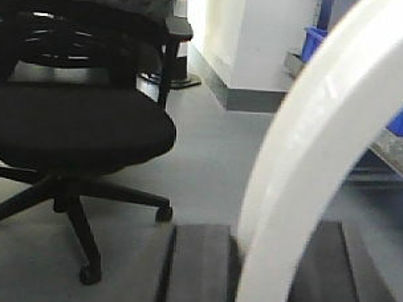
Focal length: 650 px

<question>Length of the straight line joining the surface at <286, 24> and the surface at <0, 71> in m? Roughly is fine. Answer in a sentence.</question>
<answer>The Euclidean distance from the surface at <286, 24> to the surface at <0, 71> measures 1.3 metres.</answer>
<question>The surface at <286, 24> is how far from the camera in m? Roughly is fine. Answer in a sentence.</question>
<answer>The depth of the surface at <286, 24> is 2.8 metres.</answer>
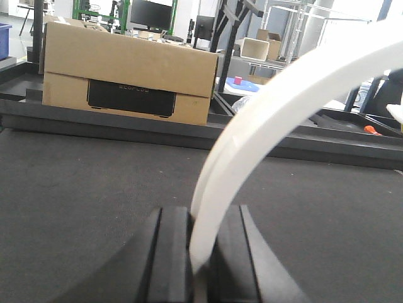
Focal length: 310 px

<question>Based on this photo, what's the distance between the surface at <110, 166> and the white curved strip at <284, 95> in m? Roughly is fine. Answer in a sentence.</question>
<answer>Going straight from the surface at <110, 166> to the white curved strip at <284, 95> covers 0.7 metres.</answer>
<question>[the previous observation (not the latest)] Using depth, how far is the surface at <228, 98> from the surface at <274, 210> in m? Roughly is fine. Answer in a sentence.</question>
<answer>A straight line from the surface at <228, 98> to the surface at <274, 210> would be 2.8 metres long.</answer>
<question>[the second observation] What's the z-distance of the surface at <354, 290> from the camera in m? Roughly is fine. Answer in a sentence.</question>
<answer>The range from the camera to the surface at <354, 290> is 0.5 metres.</answer>
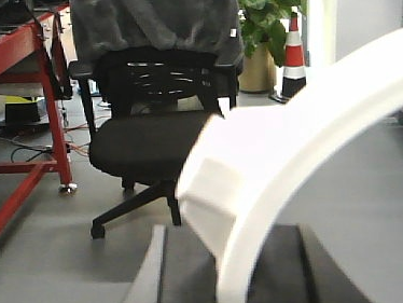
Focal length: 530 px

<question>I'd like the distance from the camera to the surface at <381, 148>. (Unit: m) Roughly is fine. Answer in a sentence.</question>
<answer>The surface at <381, 148> has a depth from the camera of 2.5 metres.</answer>
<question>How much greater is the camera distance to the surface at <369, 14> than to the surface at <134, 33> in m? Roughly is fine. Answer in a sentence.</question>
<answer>Relative to the camera, the surface at <369, 14> is deeper than the surface at <134, 33> by 0.5 metres.</answer>
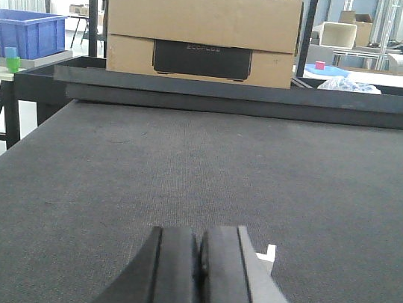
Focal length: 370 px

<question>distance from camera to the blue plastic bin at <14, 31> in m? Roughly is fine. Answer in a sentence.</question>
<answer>Relative to the camera, the blue plastic bin at <14, 31> sits at a depth of 1.3 metres.</answer>
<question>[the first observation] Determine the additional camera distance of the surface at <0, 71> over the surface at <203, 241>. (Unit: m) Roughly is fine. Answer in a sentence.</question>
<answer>The range offset of the surface at <0, 71> beyond the surface at <203, 241> is 1.8 metres.</answer>
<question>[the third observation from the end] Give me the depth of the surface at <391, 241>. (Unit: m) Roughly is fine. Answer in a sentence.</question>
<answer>In camera coordinates, the surface at <391, 241> has a depth of 0.7 metres.</answer>
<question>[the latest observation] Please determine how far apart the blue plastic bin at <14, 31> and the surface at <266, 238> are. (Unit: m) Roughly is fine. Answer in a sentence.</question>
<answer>The direct distance between the blue plastic bin at <14, 31> and the surface at <266, 238> works out to 1.3 metres.</answer>
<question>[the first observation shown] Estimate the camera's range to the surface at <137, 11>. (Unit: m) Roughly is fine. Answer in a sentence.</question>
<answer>Looking through the camera, the surface at <137, 11> is about 1.9 metres away.</answer>
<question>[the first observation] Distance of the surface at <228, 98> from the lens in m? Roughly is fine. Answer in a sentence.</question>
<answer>The surface at <228, 98> is at a depth of 2.9 metres.</answer>
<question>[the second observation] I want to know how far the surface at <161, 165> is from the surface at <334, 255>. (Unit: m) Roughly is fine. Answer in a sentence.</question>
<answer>The Euclidean distance from the surface at <161, 165> to the surface at <334, 255> measures 0.4 metres.</answer>
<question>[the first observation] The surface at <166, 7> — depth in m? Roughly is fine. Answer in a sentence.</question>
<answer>From the lens, the surface at <166, 7> is about 2.0 metres away.</answer>
